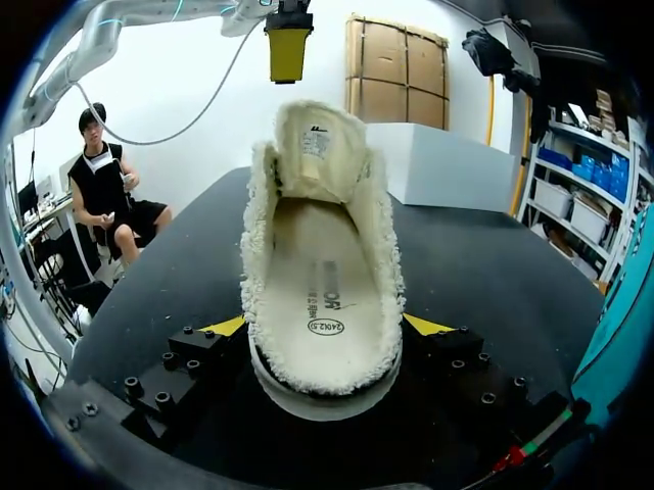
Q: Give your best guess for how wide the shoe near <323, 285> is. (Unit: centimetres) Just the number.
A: 7.1
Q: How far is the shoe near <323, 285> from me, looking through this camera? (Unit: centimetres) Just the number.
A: 12.7
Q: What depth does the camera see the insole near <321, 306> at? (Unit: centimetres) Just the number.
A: 11.2
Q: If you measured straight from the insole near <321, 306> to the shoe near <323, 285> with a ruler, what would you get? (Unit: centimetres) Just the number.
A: 1.8
